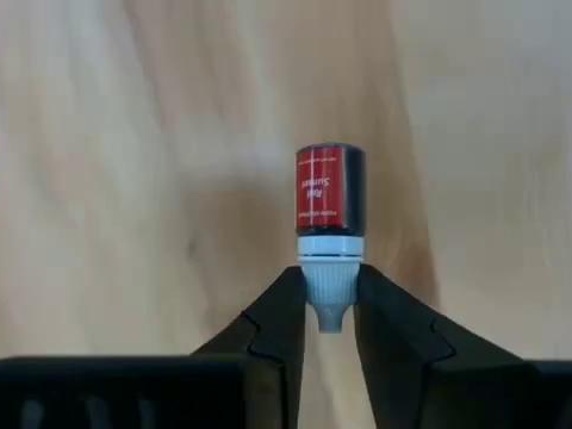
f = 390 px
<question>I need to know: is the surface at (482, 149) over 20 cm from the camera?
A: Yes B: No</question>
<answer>B</answer>
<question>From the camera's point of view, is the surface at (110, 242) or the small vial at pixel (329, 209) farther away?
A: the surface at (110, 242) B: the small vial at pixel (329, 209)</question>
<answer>A</answer>
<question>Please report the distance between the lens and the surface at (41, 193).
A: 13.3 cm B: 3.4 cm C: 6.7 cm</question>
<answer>A</answer>
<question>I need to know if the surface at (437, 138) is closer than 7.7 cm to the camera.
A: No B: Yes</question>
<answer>A</answer>
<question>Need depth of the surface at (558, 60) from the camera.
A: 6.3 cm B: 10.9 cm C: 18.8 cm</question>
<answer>B</answer>
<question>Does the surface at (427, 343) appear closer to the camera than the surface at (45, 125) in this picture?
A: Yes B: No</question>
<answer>A</answer>
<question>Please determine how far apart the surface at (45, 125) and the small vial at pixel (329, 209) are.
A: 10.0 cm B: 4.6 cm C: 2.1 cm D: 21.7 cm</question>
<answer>A</answer>
